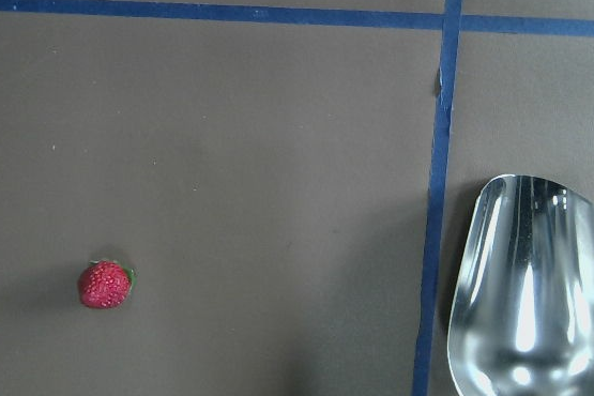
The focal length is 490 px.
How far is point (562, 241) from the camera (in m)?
0.297
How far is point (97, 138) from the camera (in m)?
0.334
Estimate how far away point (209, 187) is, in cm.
33.0
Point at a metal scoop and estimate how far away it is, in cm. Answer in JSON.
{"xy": [535, 332], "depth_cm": 29.6}
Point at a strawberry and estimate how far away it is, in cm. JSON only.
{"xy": [107, 282], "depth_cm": 31.8}
